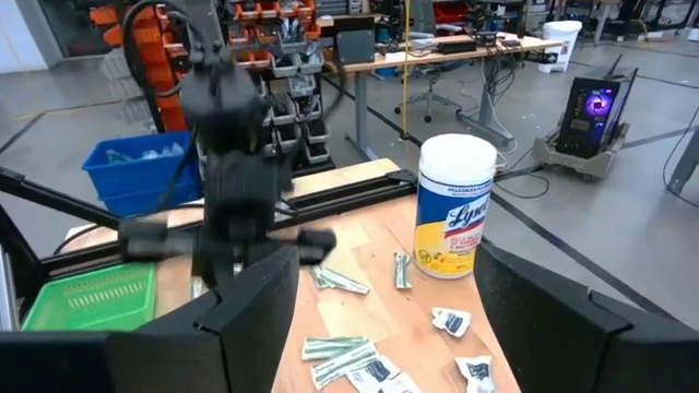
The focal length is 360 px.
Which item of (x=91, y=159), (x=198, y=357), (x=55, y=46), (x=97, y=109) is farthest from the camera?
(x=55, y=46)

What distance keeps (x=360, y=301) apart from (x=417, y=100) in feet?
10.927

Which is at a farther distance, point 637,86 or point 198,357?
point 637,86

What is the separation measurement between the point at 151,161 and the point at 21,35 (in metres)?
4.495

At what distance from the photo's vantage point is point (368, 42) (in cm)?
216.6

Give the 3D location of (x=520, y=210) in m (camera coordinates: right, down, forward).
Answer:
(0.992, 0.068, 2.081)

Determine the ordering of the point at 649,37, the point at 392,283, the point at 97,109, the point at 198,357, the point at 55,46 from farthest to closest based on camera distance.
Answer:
the point at 649,37, the point at 55,46, the point at 97,109, the point at 392,283, the point at 198,357

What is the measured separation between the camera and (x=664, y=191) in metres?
2.171

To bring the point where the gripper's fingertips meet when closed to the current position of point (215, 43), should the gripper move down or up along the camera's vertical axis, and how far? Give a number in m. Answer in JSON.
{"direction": "up", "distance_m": 0.153}

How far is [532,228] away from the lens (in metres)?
1.941

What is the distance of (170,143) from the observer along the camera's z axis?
7.522 ft

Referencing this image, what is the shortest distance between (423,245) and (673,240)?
6.510 ft

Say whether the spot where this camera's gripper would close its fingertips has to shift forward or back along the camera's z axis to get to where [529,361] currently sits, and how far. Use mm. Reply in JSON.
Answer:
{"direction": "back", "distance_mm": 30}

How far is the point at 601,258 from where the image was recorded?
67.96 inches

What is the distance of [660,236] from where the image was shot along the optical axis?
1.835 metres

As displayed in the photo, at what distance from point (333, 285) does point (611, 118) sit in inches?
93.36

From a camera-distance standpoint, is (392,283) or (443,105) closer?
(392,283)

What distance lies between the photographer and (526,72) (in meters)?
4.513

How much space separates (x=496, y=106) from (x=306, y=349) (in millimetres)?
3599

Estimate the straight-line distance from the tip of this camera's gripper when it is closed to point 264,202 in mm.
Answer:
200

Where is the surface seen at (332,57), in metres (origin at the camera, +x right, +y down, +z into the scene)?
(-0.118, -0.886, 2.224)

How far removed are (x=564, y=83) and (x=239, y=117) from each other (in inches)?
184.90

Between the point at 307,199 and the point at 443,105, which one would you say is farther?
the point at 443,105

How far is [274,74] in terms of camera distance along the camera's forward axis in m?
2.070

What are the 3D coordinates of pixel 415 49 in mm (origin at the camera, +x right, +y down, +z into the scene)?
(438, -1018, 2421)

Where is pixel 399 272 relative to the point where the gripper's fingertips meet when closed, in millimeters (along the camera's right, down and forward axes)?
(68, 102, 473)

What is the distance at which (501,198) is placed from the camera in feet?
7.212
